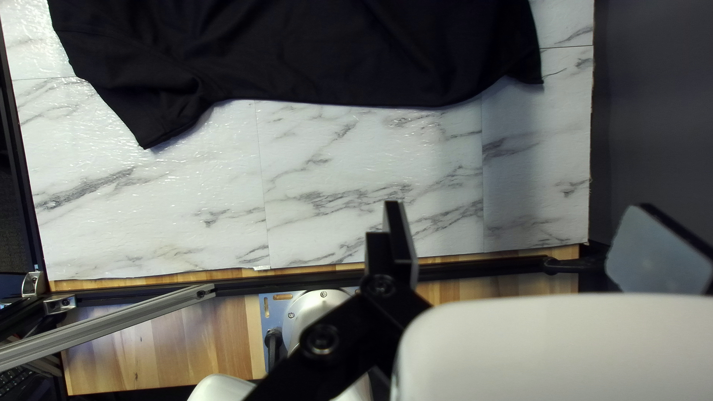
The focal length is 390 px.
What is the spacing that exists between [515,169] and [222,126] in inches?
16.10

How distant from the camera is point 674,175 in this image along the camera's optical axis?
474 millimetres

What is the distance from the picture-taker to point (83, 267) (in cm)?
54.9

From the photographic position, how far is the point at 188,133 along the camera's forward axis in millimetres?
525

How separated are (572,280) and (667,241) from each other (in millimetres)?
537

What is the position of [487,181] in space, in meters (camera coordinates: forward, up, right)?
(0.555, 0.027, 0.198)

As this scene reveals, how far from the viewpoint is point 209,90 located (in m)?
0.52

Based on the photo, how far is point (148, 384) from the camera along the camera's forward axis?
584mm

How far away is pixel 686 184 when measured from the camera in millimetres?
460

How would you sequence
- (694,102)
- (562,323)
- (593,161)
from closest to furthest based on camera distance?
(562,323), (694,102), (593,161)

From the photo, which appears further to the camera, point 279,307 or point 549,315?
point 279,307

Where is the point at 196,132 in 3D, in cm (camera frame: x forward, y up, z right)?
(52.5, 9.1, -20.2)

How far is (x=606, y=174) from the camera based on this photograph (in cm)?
55.9

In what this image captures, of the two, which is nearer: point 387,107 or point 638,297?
point 638,297

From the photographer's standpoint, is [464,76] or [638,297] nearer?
[638,297]

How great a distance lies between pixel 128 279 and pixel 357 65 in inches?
17.13

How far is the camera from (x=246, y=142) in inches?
20.87

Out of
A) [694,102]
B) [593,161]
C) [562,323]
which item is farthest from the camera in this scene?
[593,161]

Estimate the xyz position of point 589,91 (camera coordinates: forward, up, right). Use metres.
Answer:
(0.541, 0.150, 0.334)

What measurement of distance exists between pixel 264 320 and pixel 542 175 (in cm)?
45.0

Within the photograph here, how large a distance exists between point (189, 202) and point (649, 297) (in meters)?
0.54

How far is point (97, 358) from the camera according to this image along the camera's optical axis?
573 mm

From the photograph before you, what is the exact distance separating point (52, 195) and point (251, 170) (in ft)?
0.89
